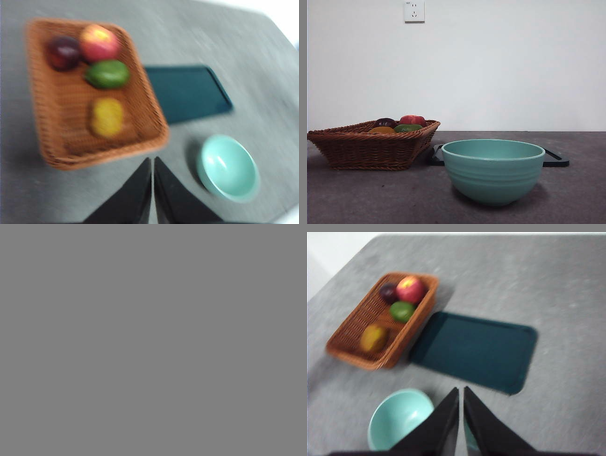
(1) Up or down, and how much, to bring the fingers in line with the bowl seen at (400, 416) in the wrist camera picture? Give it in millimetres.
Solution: down by 208 mm
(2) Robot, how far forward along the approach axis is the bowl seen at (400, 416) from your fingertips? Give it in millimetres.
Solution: 227 mm
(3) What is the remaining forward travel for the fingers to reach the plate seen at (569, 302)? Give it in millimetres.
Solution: 374 mm
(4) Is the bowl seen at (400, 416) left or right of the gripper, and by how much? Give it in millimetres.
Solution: left by 116 mm
